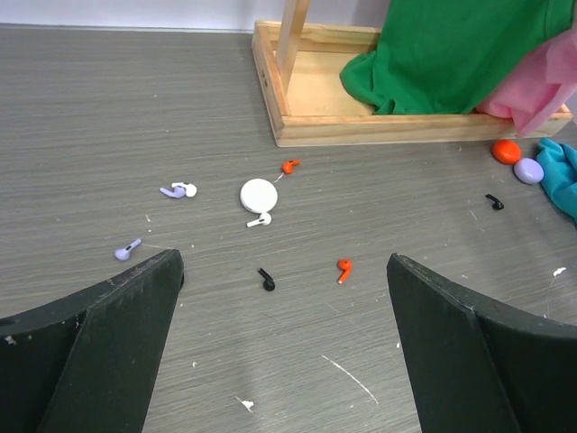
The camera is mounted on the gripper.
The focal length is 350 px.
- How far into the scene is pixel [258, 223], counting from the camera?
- approximately 18.1 inches
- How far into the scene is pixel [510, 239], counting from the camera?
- approximately 21.4 inches
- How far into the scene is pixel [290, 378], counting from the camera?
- approximately 15.0 inches
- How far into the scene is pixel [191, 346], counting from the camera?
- approximately 14.8 inches
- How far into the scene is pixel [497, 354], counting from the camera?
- approximately 2.8 inches
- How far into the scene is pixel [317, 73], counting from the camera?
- approximately 24.8 inches
